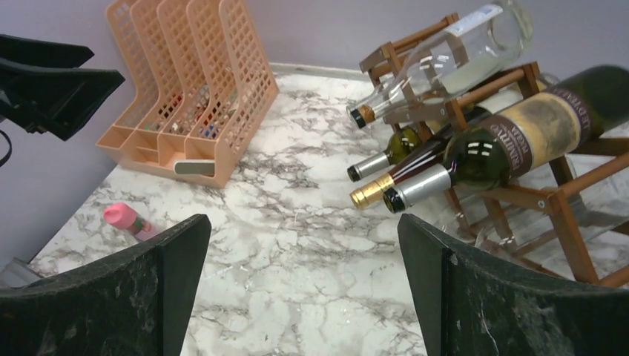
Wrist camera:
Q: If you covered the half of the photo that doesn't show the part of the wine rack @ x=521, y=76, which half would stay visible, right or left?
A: right
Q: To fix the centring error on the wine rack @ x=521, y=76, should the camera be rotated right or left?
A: right
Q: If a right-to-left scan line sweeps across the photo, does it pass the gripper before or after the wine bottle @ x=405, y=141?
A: after
